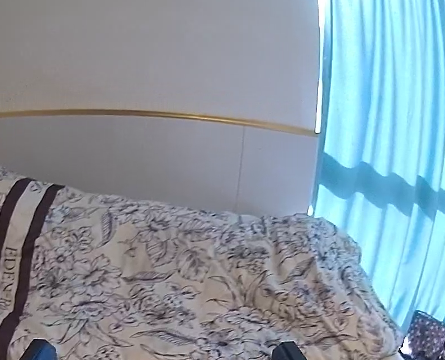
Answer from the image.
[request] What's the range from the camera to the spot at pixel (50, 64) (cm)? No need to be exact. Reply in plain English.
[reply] The range from the camera to the spot at pixel (50, 64) is 126 cm.
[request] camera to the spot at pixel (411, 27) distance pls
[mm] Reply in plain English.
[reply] The distance from the camera to the spot at pixel (411, 27) is 1540 mm.
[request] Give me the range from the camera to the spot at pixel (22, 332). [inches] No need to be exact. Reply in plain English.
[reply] Looking through the camera, the spot at pixel (22, 332) is about 22 in away.
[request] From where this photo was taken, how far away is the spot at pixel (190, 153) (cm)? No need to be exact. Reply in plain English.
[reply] Measured from the camera, the spot at pixel (190, 153) is 137 cm away.
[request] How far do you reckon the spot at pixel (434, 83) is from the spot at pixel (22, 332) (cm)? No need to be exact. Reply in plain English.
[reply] As the crow flies, the spot at pixel (434, 83) to the spot at pixel (22, 332) is 209 cm.
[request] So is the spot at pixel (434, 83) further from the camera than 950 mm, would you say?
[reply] Yes
